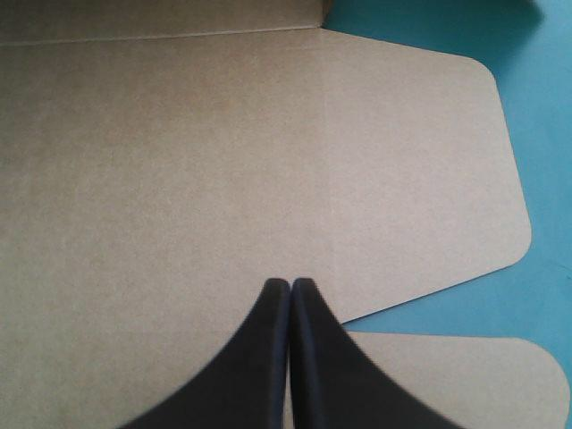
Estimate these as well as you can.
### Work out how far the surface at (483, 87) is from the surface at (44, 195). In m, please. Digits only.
0.251

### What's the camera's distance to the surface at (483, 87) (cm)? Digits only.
25.3

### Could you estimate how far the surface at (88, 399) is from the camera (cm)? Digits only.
20.0

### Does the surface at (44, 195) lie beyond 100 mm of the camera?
Yes

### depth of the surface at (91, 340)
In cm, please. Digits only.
20.9

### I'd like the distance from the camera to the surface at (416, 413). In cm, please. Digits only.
6.3

